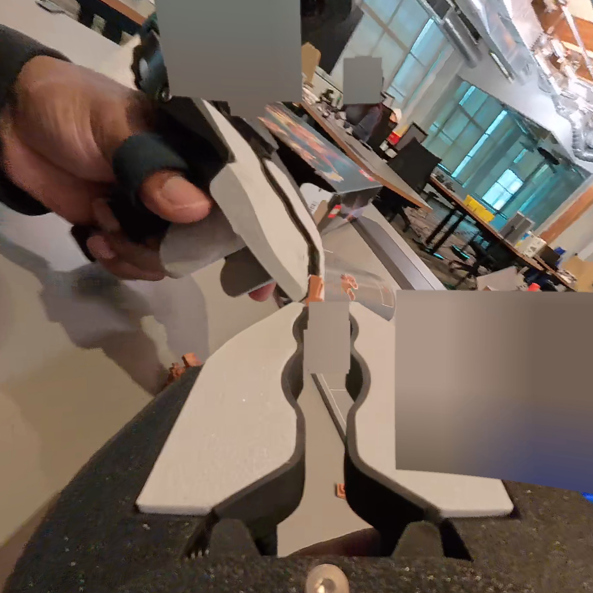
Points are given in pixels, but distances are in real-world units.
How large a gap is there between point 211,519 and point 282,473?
0.014 metres

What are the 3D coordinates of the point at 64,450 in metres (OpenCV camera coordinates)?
(-0.097, 0.066, 0.158)

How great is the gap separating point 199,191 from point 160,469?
114 mm

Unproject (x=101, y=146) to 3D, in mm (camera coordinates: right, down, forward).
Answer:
(-86, -66, 182)

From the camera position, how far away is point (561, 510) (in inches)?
2.23

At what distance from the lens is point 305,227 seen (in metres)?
0.174

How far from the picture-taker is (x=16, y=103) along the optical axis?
0.197 metres

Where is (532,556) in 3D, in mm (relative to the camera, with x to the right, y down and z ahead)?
(37, 40, 51)

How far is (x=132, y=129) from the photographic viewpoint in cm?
17.6

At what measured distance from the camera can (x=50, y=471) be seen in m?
0.150

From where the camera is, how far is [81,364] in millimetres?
193

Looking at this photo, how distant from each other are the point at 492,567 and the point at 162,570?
0.157 feet

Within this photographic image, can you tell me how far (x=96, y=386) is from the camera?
188mm

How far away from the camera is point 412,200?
2.642 meters

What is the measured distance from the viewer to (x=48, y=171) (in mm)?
203
